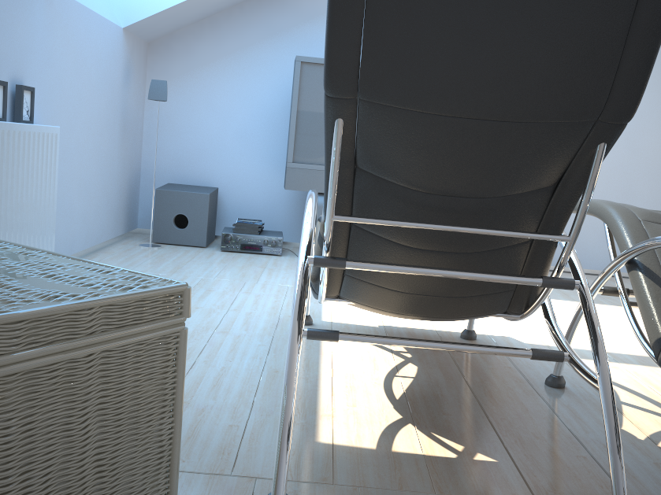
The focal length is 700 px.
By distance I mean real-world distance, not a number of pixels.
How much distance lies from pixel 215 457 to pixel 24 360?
0.80 meters

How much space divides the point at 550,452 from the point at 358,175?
980mm

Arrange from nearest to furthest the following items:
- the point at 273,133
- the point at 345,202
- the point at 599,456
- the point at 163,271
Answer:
the point at 345,202 → the point at 599,456 → the point at 163,271 → the point at 273,133

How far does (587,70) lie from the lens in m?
1.55

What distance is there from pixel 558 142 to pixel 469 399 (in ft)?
3.52

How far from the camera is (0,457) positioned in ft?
3.66

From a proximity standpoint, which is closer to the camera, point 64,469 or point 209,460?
point 64,469

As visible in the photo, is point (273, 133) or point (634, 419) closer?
point (634, 419)

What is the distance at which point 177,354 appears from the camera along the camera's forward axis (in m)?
1.43

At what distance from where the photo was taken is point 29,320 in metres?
1.11

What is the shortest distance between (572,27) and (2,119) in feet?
8.14

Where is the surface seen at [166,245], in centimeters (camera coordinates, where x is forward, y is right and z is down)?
(513, -120, -1)

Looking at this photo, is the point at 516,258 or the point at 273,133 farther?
the point at 273,133

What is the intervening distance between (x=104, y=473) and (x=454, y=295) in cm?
114

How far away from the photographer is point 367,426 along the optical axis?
209 cm

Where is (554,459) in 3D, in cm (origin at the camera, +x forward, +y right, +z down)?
(198, 63, 60)

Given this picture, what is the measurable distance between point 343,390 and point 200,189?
3.25 m

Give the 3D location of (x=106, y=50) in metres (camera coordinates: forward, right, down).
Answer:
(4.47, -1.44, -1.27)

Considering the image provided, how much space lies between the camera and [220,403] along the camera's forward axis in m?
2.17

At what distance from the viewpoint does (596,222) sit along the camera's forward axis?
5623 mm

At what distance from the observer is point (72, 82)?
3931mm

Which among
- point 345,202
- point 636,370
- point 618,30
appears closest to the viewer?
point 618,30

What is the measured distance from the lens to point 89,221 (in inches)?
175
